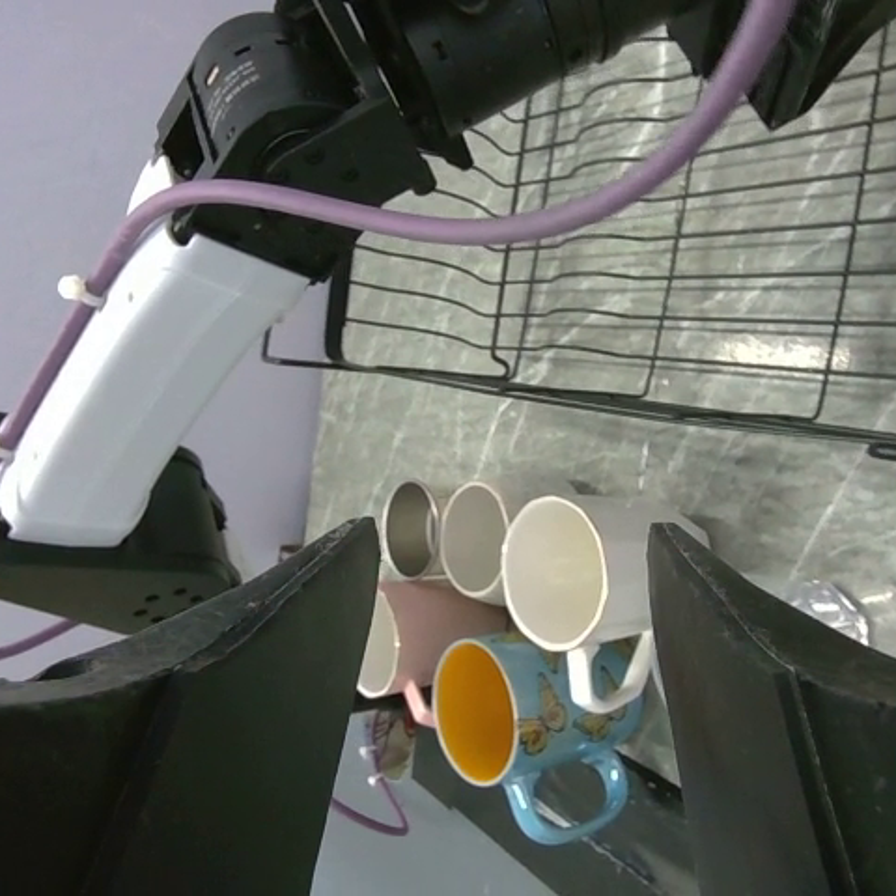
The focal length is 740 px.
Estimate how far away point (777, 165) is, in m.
0.438
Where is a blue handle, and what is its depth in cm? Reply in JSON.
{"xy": [523, 801], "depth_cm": 42.3}
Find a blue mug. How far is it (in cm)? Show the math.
Position in the image: (486, 738)
Edge pixels: (434, 682), (626, 792)
Span in pixels = √((626 - 434)² + (792 - 682)²) = 221 px
Physical span ≈ 14.0 cm
Depth = focal length · physical span / span in pixels = 740 · 14.0 / 221 = 46.9 cm
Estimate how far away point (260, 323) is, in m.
0.289
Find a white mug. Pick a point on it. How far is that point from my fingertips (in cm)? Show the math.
Where the fingertips would meet: pixel (508, 535), depth ≈ 14.9 cm
White mug: pixel (480, 512), depth ≈ 52.7 cm
Ahead = object depth - fingertip depth = 52.7 - 14.9 = 37.8 cm
Right of the fingertips ≈ -3.3 cm
Down from the fingertips ≈ 3.1 cm
Straight-line distance = √(ahead² + right² + down²) = √(37.8² + (-3.3)² + 3.1²) = 38.1 cm
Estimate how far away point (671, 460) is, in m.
0.485
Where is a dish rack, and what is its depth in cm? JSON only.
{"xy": [784, 294], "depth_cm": 43.0}
